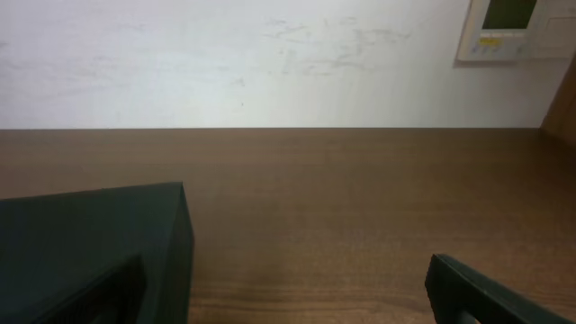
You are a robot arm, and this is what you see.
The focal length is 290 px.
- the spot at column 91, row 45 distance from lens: 54.3cm
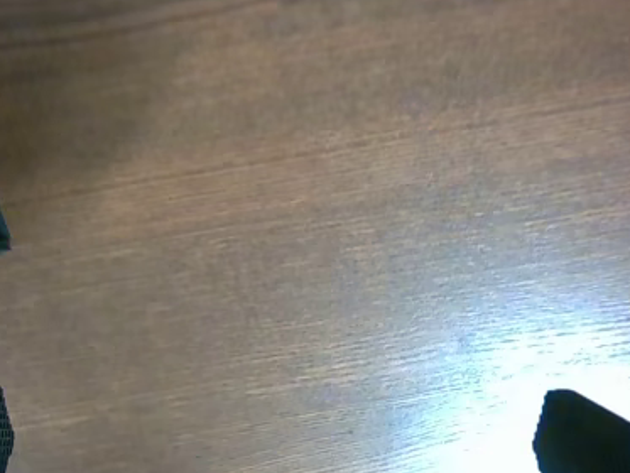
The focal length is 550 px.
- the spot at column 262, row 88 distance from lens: 25.9cm
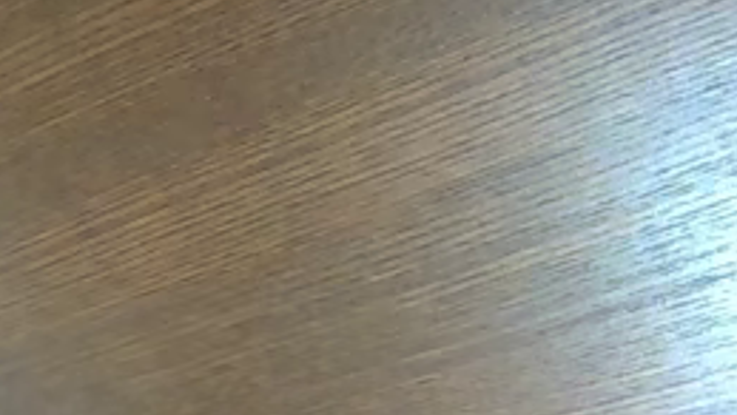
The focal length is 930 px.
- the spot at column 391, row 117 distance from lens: 24.0cm
